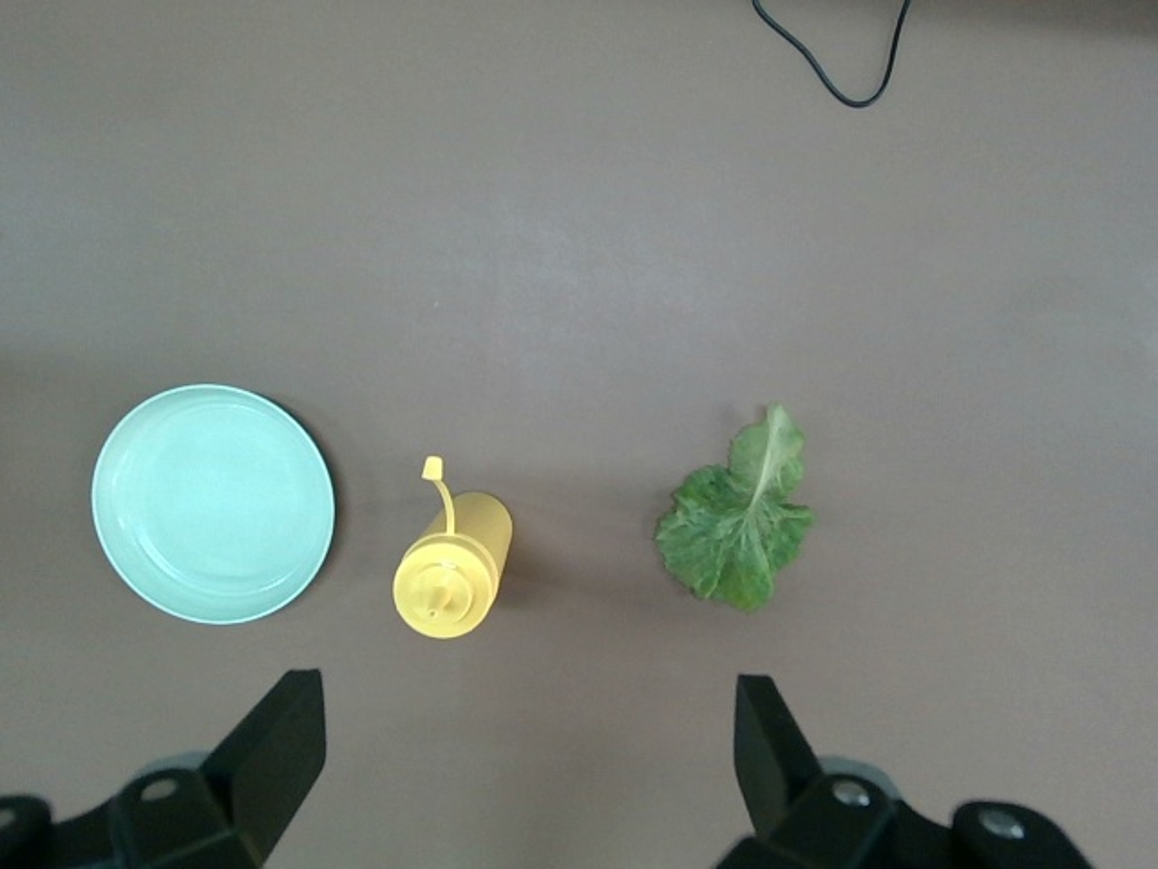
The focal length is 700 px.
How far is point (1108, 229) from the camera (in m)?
0.56
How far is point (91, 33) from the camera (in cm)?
55.2
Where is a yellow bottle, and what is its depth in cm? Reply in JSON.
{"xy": [453, 569], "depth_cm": 41.8}
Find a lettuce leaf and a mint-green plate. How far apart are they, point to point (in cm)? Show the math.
Lettuce leaf: pixel (739, 525), depth ~ 57.4 cm
Mint-green plate: pixel (216, 502), depth ~ 58.3 cm
Offset in the image plane ~ 43.6 cm
Depth offset = 58.3 - 57.4 = 0.9 cm
Distance = sqrt(offset in the image plane**2 + depth offset**2) = sqrt(43.6**2 + 0.9**2) = 43.6 cm
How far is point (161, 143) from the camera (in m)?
0.56
